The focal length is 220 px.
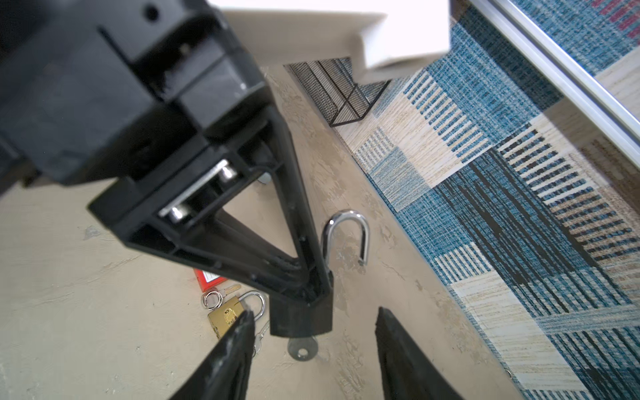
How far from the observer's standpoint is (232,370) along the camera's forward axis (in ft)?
0.231

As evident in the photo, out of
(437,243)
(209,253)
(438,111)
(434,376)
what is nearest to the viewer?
(434,376)

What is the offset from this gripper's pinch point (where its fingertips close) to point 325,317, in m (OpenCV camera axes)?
(0.006, 0.006, 0.019)

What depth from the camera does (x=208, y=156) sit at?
2.72 inches

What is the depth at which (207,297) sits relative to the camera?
0.303 meters

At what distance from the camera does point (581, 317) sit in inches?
16.50

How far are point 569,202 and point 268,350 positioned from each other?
0.545 metres

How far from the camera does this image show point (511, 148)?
1.381ft

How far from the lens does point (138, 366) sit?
245 millimetres

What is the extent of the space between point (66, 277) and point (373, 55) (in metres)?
0.371

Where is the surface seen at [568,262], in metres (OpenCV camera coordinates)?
(0.462, 0.112, 0.412)

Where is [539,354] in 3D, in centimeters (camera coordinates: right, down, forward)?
(47.7, 31.4, 48.1)

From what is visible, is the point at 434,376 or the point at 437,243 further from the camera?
the point at 437,243

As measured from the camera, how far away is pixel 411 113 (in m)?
0.524

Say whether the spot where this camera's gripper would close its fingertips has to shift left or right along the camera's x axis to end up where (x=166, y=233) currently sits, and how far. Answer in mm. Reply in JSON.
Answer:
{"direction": "left", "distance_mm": 49}

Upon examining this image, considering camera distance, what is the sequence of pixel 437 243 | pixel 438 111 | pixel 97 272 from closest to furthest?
pixel 97 272 → pixel 438 111 → pixel 437 243

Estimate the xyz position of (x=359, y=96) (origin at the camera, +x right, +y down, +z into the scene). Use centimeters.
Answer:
(10.8, -23.5, 56.0)

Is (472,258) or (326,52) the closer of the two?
(326,52)

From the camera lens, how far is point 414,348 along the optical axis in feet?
0.236

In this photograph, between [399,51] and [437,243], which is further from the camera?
[437,243]

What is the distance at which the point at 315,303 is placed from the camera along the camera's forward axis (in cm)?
10.6

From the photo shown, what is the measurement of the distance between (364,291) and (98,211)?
1.405ft

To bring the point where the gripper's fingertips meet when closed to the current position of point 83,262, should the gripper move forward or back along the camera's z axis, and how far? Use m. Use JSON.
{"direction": "forward", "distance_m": 0.170}

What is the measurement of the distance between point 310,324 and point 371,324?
34.8 cm

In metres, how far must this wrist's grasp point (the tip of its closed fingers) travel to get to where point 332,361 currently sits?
0.310

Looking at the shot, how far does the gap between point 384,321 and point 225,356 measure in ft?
0.184

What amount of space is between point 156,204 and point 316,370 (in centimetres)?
35.0
